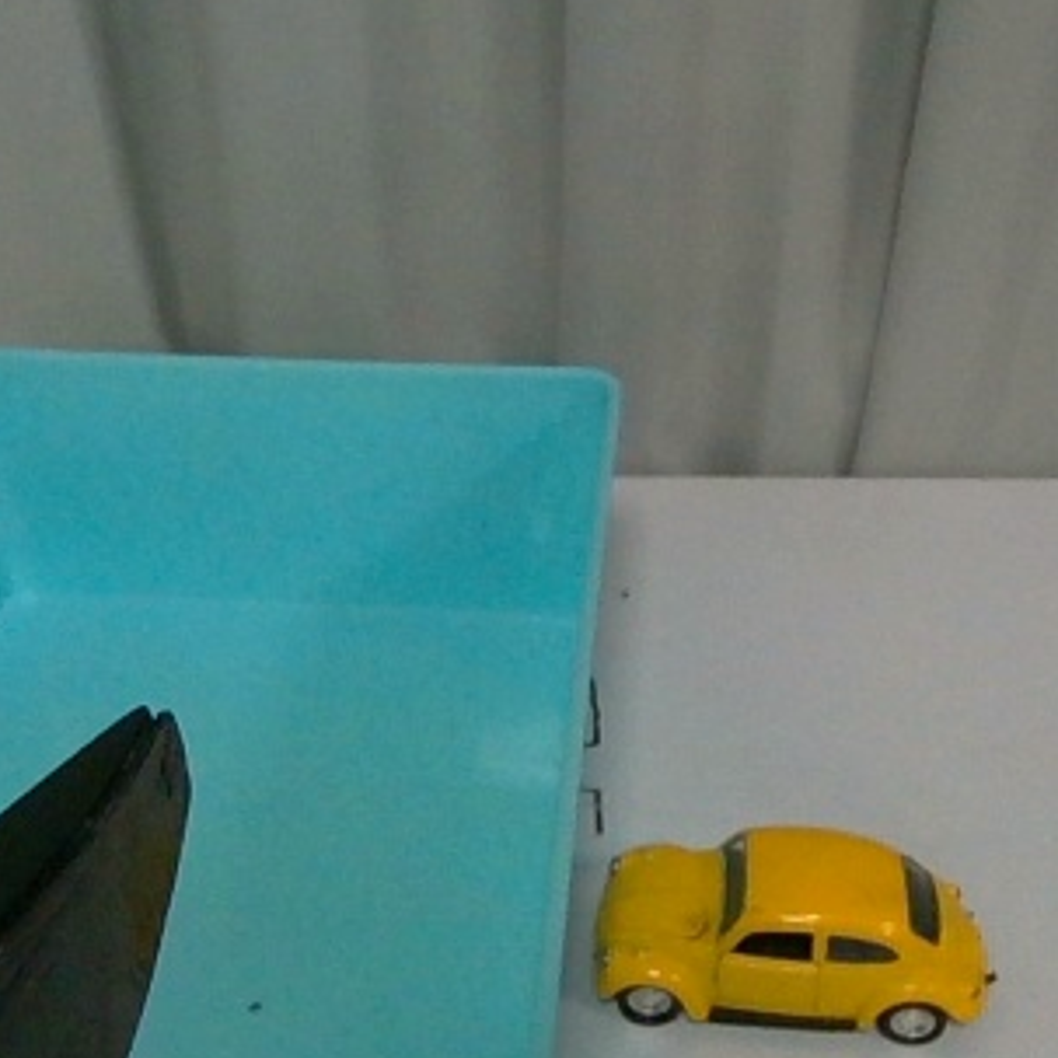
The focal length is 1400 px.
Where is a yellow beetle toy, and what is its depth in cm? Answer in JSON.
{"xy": [797, 927], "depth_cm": 35.9}
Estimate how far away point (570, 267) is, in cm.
54.9
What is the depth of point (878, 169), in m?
0.537
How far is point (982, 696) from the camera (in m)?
0.491
